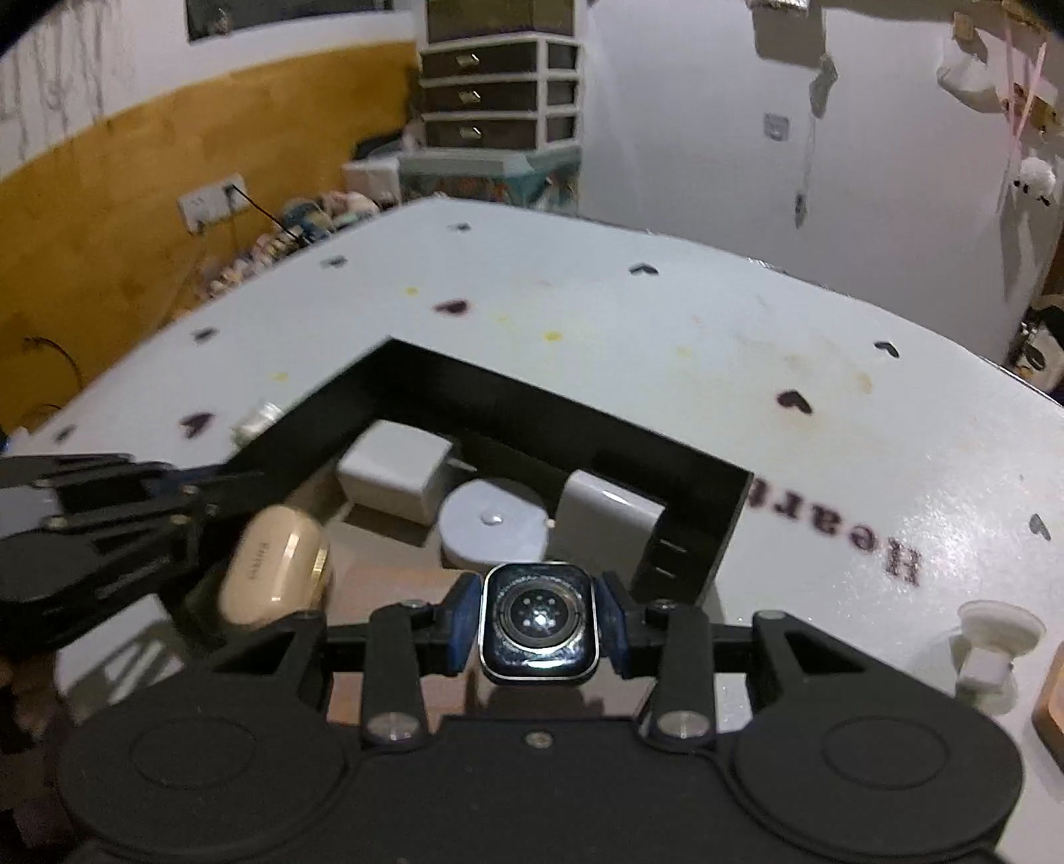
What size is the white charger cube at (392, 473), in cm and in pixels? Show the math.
Physical size ≈ 4.6 cm
Edges: (381, 512), (407, 426)
Size in pixels = √((407 − 381)² + (512 − 426)²) = 90 px
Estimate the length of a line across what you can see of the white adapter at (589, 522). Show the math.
Physical size ≈ 4.1 cm
Edges: (557, 512), (647, 542)
Size in pixels = √((647 − 557)² + (542 − 512)²) = 95 px
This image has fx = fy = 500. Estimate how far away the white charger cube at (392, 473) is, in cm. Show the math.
Distance from the camera = focal length × physical size ÷ size in pixels = 500 × 4.6 ÷ 90 = 25.6 cm
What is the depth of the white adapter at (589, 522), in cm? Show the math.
Distance from the camera = focal length × physical size ÷ size in pixels = 500 × 4.1 ÷ 95 = 21.6 cm
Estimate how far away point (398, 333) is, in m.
0.383
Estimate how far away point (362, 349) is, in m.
0.368
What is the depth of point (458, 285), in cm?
44.1
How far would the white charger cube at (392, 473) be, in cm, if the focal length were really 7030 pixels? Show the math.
Distance from the camera = focal length × physical size ÷ size in pixels = 7030 × 4.6 ÷ 90 = 359.3 cm
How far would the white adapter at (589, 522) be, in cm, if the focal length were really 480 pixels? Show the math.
Distance from the camera = focal length × physical size ÷ size in pixels = 480 × 4.1 ÷ 95 = 20.7 cm
